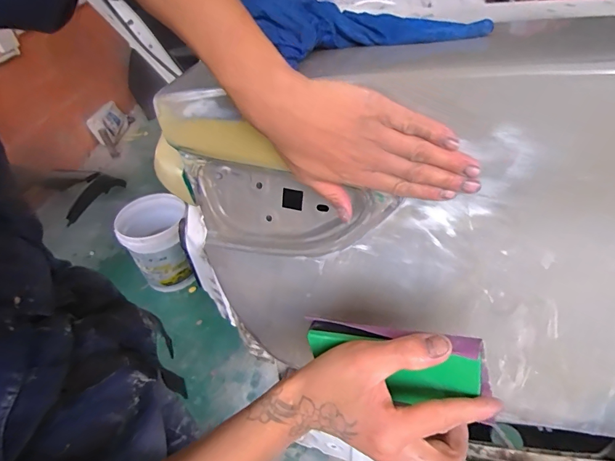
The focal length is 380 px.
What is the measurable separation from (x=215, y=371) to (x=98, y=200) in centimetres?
147.5

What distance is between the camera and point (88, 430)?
38.3 cm

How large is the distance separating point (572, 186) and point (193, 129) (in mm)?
376

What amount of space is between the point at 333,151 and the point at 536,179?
0.573ft

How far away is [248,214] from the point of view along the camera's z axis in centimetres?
48.4

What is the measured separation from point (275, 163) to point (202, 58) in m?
0.124

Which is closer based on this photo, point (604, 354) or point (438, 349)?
point (438, 349)

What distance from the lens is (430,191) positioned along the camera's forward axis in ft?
1.130

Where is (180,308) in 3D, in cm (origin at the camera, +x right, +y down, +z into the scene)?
(-52.4, 32.3, 158.4)

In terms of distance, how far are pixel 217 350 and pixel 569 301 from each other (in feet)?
4.370

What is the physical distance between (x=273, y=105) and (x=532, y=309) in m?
0.306

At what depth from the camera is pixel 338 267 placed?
41.3 centimetres

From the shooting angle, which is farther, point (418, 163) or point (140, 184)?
point (140, 184)

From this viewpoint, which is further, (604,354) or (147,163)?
(147,163)

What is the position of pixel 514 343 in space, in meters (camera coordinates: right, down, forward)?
(0.203, 0.111, 0.374)

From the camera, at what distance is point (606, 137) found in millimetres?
288

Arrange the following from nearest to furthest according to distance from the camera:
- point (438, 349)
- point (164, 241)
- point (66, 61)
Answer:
point (438, 349), point (164, 241), point (66, 61)

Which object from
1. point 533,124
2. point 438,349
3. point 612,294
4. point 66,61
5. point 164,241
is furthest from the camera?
point 66,61

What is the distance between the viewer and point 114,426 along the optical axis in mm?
406

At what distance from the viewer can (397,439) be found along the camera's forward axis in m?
0.261

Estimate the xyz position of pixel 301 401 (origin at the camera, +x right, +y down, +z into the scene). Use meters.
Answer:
(-0.005, 0.131, 0.293)

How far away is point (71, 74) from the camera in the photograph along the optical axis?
233.9 centimetres

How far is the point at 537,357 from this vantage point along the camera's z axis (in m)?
0.374
